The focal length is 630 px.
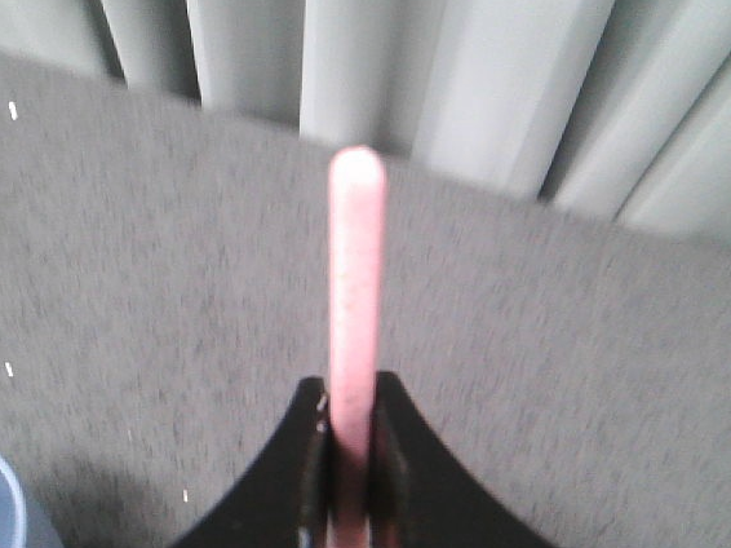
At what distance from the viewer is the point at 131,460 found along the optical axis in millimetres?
328

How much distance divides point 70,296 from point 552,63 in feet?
1.039

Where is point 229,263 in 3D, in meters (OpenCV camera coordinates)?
(-0.087, -0.007, 0.405)

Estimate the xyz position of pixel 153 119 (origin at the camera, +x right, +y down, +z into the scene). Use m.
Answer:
(-0.161, -0.117, 0.475)

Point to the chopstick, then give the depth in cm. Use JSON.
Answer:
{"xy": [357, 291], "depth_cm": 8.8}

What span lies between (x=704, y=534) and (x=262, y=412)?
23.3cm

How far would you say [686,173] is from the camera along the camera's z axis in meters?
0.407

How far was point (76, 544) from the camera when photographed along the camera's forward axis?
0.994ft

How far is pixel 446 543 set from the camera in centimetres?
6.5

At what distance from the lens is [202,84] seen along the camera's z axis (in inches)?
19.27

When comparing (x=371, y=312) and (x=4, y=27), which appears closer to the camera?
(x=371, y=312)

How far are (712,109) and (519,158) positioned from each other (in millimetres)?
114

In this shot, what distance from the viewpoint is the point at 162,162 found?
451mm

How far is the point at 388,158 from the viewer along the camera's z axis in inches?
20.07

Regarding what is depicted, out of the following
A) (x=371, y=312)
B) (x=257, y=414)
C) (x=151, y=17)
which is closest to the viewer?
(x=371, y=312)

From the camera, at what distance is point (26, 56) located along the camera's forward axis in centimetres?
50.0

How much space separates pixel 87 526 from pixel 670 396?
32.0 cm

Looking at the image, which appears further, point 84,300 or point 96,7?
point 96,7
